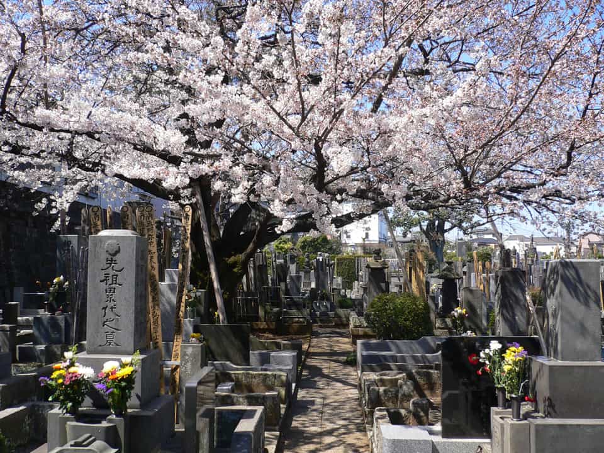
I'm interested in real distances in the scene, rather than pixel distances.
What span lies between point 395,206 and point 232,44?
14.9 ft

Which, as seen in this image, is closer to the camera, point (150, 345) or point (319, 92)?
point (150, 345)

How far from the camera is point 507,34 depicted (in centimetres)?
1006

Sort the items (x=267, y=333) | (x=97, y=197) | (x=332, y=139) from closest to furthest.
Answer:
(x=332, y=139)
(x=267, y=333)
(x=97, y=197)

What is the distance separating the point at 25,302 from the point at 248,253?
26.5 feet

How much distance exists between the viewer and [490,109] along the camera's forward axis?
33.8 feet

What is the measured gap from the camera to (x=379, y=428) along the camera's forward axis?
18.8ft

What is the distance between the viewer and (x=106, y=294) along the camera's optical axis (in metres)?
5.31

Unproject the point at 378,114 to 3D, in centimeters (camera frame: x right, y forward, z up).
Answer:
(125, 895, 184)

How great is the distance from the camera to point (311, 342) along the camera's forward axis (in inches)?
595

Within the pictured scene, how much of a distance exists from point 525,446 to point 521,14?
26.0 feet

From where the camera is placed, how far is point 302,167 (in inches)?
398

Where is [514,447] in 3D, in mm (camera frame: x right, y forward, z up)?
(1904, 4906, -1983)

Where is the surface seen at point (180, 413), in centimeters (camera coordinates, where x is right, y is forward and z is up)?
(-145, 651, -223)

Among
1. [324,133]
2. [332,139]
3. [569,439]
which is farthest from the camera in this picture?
[332,139]

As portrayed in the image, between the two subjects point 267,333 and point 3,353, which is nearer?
point 3,353

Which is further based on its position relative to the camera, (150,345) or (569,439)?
(150,345)

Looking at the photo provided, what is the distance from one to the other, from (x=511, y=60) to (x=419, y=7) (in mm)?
2755

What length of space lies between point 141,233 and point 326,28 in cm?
360

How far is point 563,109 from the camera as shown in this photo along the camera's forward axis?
10.2 meters

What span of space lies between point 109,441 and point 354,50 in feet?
19.5

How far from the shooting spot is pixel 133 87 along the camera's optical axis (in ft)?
41.1

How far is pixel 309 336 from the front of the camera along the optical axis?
15.6 meters
